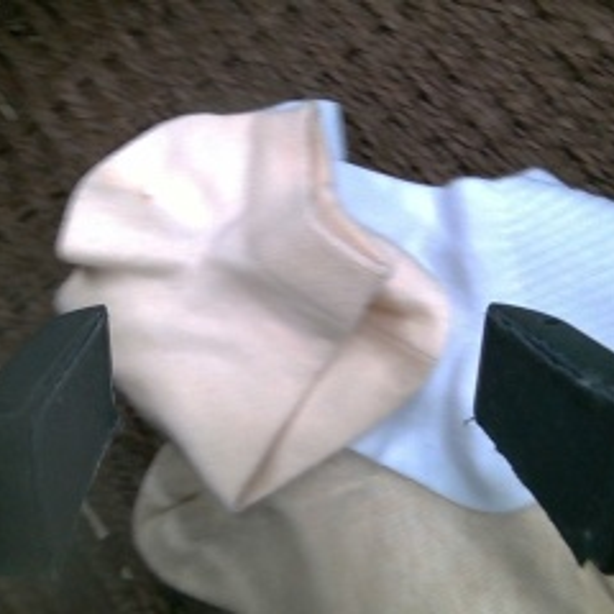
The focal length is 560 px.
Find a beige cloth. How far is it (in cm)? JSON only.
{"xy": [277, 313], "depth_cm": 14.2}
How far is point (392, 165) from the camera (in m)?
0.173
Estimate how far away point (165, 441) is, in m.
0.170
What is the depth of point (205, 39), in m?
0.183
